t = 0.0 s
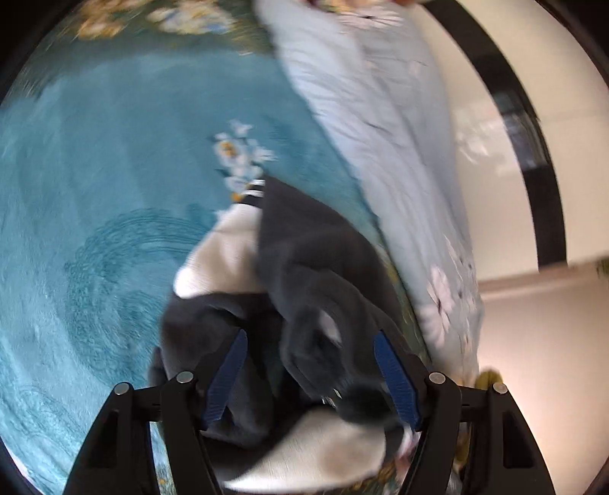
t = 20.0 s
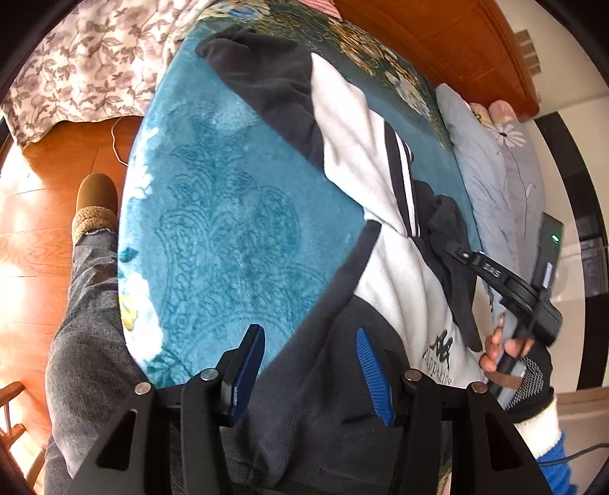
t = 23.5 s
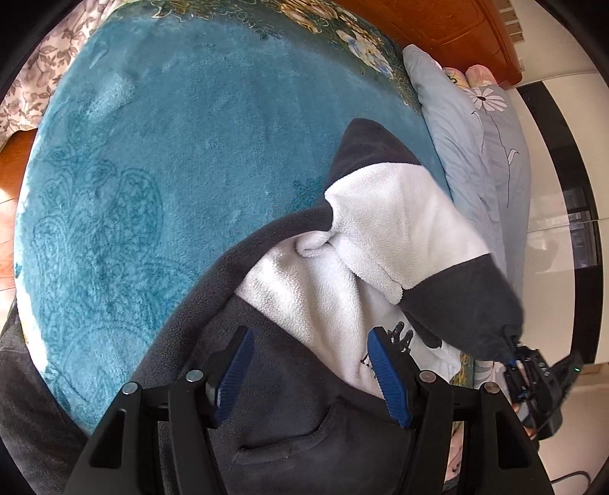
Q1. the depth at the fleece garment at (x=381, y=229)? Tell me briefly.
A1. 167 millimetres from the camera.

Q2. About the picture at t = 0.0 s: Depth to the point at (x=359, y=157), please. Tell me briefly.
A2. I'd say 408 millimetres.

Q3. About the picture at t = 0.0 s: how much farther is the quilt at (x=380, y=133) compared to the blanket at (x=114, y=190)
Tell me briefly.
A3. It's 272 millimetres farther away.

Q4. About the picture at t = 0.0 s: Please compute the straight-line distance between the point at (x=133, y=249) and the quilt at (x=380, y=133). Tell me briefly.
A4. Looks like 491 millimetres.

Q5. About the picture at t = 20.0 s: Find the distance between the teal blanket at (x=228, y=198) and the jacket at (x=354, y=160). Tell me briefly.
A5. Roughly 140 millimetres.

